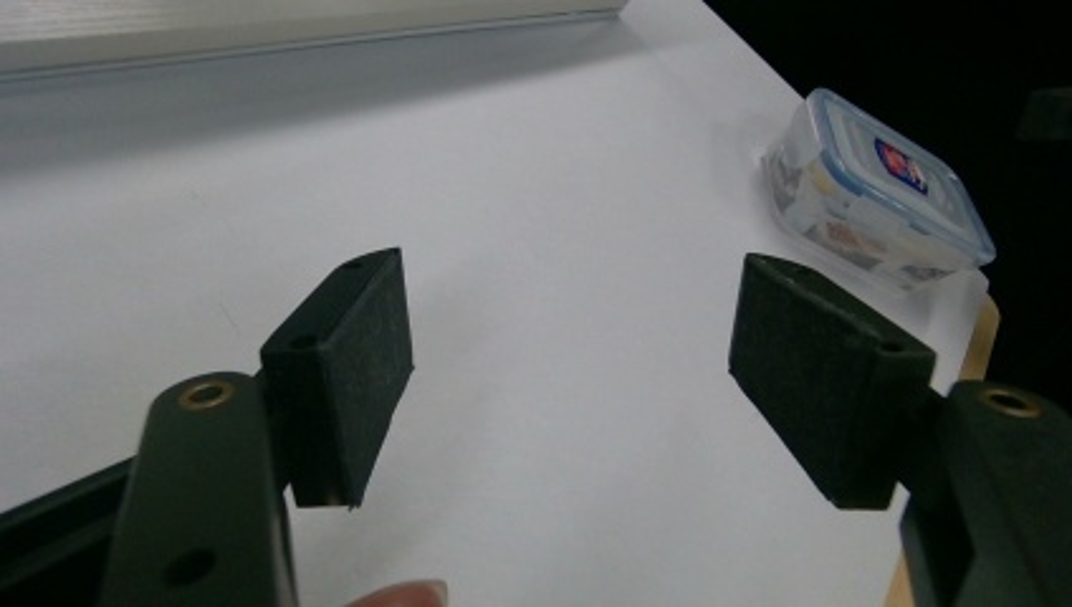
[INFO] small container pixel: (886,196)
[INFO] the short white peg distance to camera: No short white peg in this image
